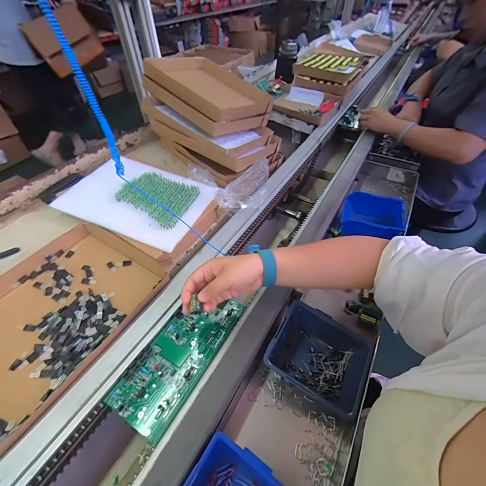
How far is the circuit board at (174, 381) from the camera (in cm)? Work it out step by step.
Opposite edges: (233, 301), (136, 431)
True span: about 24.8 cm
Span in pixels = sqrt((233 - 136)^2 + (431 - 301)^2) = 162 px
Focal length: about 260 px
Distance from the camera = focal length * true span / span in pixels = 260 * 24.8 / 162 = 39.8 cm
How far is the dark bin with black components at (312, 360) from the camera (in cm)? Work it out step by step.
Opposite edges: (276, 330), (366, 386)
True span: about 16.3 cm
Span in pixels = sqrt((366 - 276)^2 + (386 - 330)^2) = 106 px
Distance from the camera = focal length * true span / span in pixels = 260 * 16.3 / 106 = 40.0 cm
